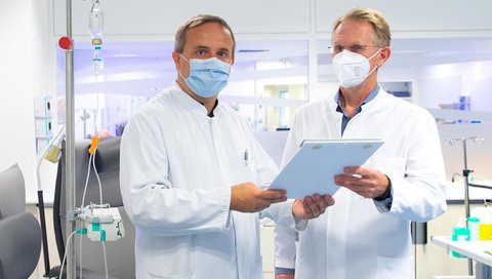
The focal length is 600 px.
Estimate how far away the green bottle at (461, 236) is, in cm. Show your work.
Opposite edges: (462, 217), (458, 258)
True span ~ 19.7 cm
Span in the image = sqrt((462 - 458)**2 + (258 - 217)**2) = 41 px
Depth = focal length * true span / span in the image = 600 * 19.7 / 41 = 288.3 cm
